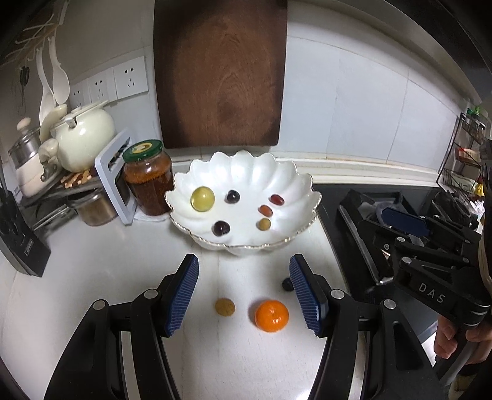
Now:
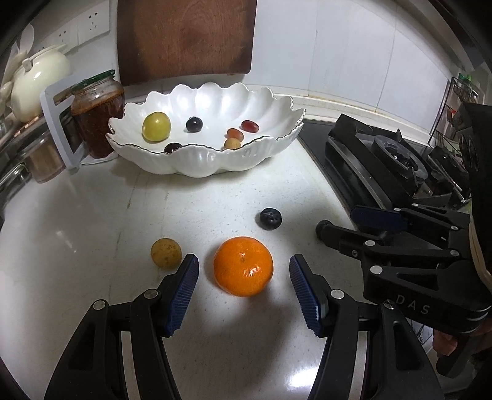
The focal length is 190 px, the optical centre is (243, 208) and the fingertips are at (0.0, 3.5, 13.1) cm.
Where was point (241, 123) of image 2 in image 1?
[270, 196]
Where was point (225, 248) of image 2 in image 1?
[262, 308]
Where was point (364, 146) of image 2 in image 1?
[364, 219]
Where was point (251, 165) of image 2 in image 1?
[279, 245]
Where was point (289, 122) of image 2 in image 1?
[309, 199]
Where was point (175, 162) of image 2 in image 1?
[224, 243]
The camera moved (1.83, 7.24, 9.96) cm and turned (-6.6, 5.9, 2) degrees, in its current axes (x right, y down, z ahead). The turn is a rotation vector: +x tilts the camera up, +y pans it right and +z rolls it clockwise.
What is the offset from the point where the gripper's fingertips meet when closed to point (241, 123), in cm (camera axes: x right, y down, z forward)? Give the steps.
Match in image 1: (270, 196)
Lens distortion: too large to triangulate
Depth by eye ≈ 32.0 cm
Right of the camera ≈ -0.4 cm
Down from the camera ≈ -15.5 cm
From the fingertips = (right, down, depth) - fingertips = (-0.4, -15.5, 32.0) - (0.0, 3.5, 13.1) = (-0.4, -19.0, 18.9) cm
Between the fingers? no
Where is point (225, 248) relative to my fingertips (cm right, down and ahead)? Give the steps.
Match in image 1: (262, 308)
Lens distortion: too large to triangulate
Depth by eye ≈ 13.2 cm
Right of the camera = (x - centre x) * depth / focal length = (225 - 243) * 13.2 / 190 = -1.3 cm
Down from the camera = (y - centre y) * depth / focal length = (248 - 208) * 13.2 / 190 = 2.8 cm
From the fingertips = (right, down, depth) - fingertips = (-1.3, 2.8, 13.2) - (0.0, 3.5, 13.1) = (-1.3, -0.7, 0.1) cm
Between the fingers? yes
